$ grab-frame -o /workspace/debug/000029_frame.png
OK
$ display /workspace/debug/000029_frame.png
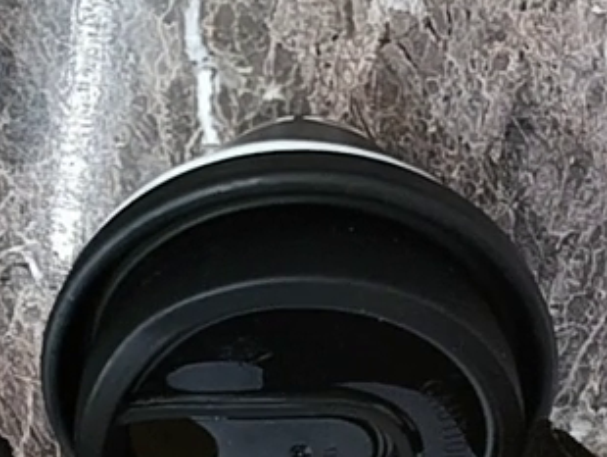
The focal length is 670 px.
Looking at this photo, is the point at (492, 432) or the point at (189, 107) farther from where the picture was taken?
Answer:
the point at (189, 107)
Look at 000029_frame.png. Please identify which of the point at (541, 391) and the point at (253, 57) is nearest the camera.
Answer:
the point at (541, 391)
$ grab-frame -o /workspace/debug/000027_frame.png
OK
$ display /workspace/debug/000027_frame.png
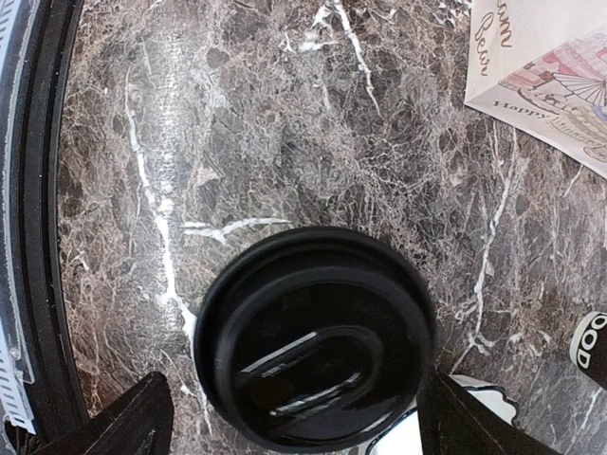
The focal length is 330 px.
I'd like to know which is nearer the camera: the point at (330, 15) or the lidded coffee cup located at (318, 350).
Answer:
the lidded coffee cup located at (318, 350)
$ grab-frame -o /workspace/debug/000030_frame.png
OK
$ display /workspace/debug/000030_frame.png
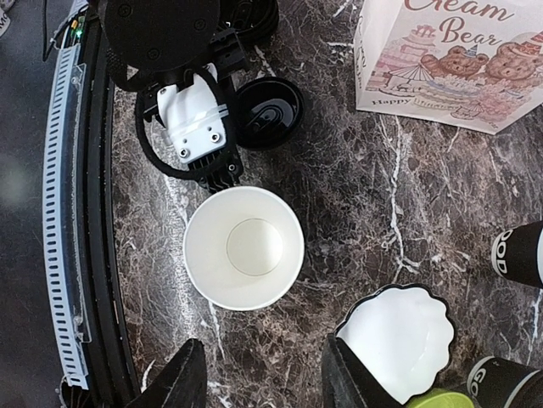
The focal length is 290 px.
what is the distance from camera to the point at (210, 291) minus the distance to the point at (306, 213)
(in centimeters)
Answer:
approx. -11.2 cm
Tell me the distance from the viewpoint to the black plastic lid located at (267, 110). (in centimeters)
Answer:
approx. 30.9 cm
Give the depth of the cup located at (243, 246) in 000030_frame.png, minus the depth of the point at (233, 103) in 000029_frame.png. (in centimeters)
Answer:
10.0 cm
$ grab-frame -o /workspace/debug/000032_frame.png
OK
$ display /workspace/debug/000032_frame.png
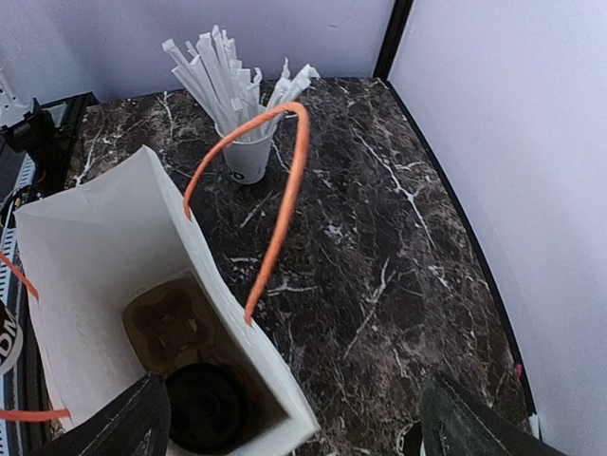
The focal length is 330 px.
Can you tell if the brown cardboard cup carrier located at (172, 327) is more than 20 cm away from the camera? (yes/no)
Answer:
yes
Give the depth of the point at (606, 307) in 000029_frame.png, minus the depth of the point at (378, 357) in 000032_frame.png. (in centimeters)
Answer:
-17.5 cm
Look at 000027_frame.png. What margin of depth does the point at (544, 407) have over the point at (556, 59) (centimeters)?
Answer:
approx. 12.2 cm
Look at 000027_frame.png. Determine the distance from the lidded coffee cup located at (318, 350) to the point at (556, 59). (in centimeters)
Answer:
approx. 18.3 cm
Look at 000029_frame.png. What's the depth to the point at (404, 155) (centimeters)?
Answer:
approx. 21.4 cm
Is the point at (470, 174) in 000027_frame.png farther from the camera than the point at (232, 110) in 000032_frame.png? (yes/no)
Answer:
no
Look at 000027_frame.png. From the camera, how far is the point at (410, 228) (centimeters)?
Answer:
approx. 21.6 cm
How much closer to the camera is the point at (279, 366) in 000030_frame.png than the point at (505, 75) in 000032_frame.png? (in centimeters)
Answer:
10.8 cm
